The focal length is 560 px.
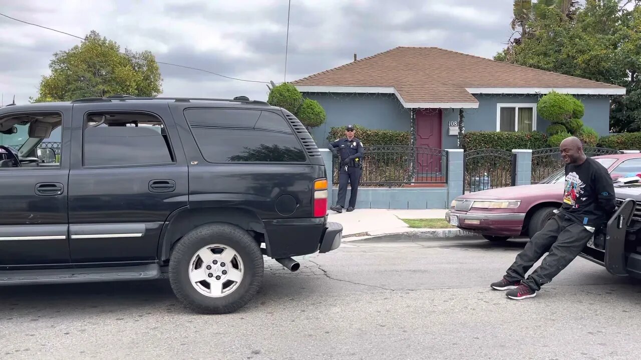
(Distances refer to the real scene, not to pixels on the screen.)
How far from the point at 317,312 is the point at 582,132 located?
14.6 m

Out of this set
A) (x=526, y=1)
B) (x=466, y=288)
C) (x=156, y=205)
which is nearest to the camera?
(x=156, y=205)

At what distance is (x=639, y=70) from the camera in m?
20.5

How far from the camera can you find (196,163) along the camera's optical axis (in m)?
4.96

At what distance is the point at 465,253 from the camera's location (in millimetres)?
8188

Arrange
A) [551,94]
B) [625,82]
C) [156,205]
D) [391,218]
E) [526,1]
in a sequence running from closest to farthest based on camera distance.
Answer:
[156,205] < [391,218] < [551,94] < [625,82] < [526,1]

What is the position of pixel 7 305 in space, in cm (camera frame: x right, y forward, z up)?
(-298, 535, -119)

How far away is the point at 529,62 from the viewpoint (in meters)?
24.1

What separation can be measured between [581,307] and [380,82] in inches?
514

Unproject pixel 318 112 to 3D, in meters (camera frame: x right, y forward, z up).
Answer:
(-0.05, 16.16, 1.94)

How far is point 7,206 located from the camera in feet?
15.2

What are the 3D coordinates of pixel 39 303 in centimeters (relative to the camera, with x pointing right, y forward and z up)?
(-270, 539, -119)

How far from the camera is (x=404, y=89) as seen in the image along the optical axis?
1717 cm

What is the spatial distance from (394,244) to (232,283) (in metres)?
4.72

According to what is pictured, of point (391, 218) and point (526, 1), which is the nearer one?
point (391, 218)

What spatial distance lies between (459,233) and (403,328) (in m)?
5.40

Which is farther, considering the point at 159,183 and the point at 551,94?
the point at 551,94

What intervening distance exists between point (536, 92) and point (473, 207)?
35.6 ft

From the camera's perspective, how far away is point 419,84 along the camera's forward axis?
1766 cm

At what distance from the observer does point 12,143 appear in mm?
6121

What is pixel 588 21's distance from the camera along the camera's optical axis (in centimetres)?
2392

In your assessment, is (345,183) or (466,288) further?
(345,183)

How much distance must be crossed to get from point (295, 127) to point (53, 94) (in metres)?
35.2
